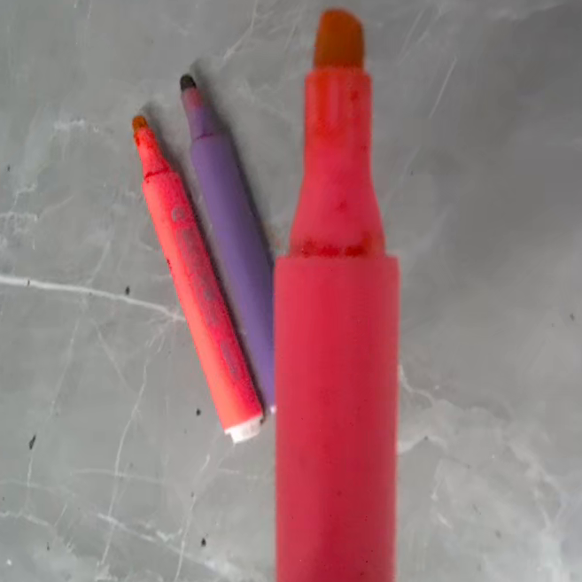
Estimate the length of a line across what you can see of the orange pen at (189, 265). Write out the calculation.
Real span ≈ 12.4 cm
Edge pixels: (138, 115), (248, 438)
Apparent span = √((248 − 138)² + (438 − 115)²) = 341 px
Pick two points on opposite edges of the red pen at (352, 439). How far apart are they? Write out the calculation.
Real span ≈ 1.4 cm
Edge pixels: (277, 439), (395, 439)
Apparent span = 395 − 277 = 118 px
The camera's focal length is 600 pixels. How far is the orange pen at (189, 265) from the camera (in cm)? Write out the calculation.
Distance from the camera = focal length × real span ÷ apparent span = 600 × 12.4 ÷ 341 = 21.8 cm
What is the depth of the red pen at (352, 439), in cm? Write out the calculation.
Distance from the camera = focal length × real span ÷ apparent span = 600 × 1.4 ÷ 118 = 7.1 cm
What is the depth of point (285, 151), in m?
0.21
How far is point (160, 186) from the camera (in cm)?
22.4
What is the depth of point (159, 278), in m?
0.25
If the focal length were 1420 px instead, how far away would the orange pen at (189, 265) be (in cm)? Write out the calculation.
Distance from the camera = focal length × real span ÷ apparent span = 1420 × 12.4 ÷ 341 = 51.6 cm
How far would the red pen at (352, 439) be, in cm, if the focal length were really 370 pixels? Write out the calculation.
Distance from the camera = focal length × real span ÷ apparent span = 370 × 1.4 ÷ 118 = 4.4 cm
